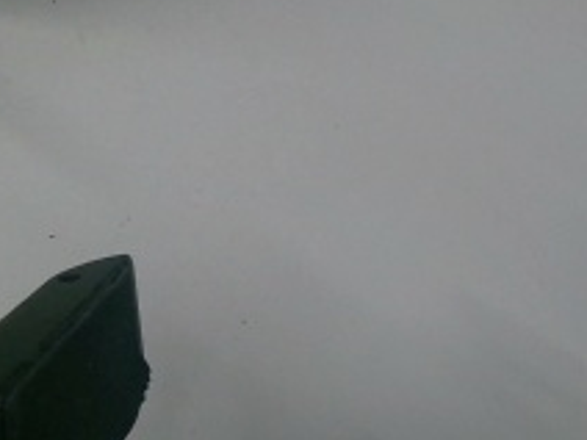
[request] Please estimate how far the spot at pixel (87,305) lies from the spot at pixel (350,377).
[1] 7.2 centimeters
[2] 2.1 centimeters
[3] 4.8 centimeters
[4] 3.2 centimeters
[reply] [1] 7.2 centimeters
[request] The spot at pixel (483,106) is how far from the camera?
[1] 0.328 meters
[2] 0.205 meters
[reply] [2] 0.205 meters
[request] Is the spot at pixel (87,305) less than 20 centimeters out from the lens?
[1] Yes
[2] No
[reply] [1] Yes
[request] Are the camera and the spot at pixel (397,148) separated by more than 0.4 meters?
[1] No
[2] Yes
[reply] [1] No
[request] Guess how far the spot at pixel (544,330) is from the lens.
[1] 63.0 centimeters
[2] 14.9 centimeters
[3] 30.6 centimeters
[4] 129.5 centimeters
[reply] [2] 14.9 centimeters
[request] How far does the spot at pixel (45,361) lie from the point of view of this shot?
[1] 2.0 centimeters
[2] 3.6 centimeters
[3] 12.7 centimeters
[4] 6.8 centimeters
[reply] [4] 6.8 centimeters
